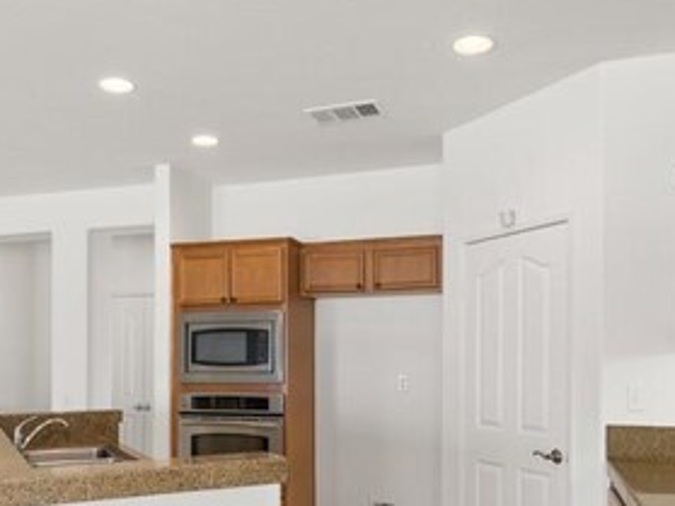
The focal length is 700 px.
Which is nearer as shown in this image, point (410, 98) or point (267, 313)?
point (410, 98)

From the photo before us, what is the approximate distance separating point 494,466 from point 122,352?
3.73 metres

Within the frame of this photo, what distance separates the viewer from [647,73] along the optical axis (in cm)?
318

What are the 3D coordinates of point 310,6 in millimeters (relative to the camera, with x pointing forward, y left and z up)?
(2701, 108, 898)

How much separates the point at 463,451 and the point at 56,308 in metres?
3.37

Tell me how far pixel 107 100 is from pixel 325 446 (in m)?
2.72

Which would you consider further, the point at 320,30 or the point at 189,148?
the point at 189,148

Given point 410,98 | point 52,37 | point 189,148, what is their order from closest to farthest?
point 52,37
point 410,98
point 189,148

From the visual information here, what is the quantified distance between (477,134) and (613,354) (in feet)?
4.86

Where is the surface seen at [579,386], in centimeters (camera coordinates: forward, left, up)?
(316, -107, -61)

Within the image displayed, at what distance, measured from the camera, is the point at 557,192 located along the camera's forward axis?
3401 millimetres

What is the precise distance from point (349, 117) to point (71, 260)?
9.01 ft

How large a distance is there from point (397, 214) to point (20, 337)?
4554 mm

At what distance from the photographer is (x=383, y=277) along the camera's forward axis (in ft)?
15.0

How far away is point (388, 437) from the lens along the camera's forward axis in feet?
15.7

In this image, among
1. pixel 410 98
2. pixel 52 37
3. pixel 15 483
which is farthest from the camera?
pixel 410 98

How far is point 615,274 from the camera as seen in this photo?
3.11 metres

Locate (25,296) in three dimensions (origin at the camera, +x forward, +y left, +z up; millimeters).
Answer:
(7324, 3359, -480)

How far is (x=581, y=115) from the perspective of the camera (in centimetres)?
333

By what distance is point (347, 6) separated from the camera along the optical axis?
8.89ft

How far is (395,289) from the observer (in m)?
4.57

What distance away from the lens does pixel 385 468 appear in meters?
4.76

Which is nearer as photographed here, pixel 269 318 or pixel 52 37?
pixel 52 37
